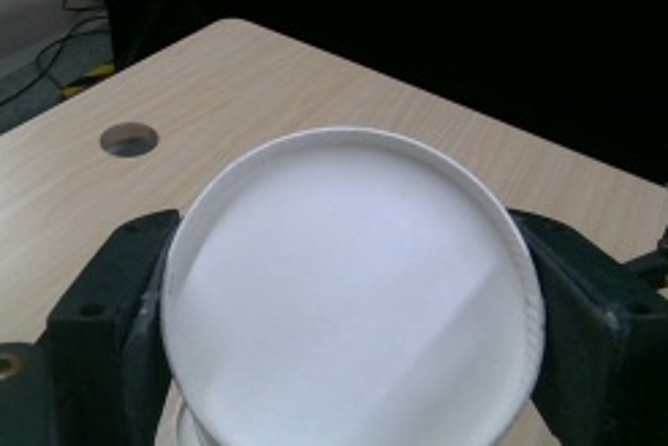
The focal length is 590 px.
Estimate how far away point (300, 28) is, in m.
1.134
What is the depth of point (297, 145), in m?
0.082
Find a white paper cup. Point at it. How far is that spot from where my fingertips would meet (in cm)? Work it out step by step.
Where the fingertips would meet: at (333, 254), depth ~ 11.4 cm
White paper cup: at (351, 297), depth ~ 7.6 cm
Forward = object depth - fingertip depth = 7.6 - 11.4 = -3.8 cm
Right of the fingertips ~ -0.1 cm
Down from the fingertips ~ 0.3 cm
Distance = sqrt(forward**2 + right**2 + down**2) = sqrt((-3.8)**2 + (-0.1)**2 + 0.3**2) = 3.8 cm
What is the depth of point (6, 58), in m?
1.778
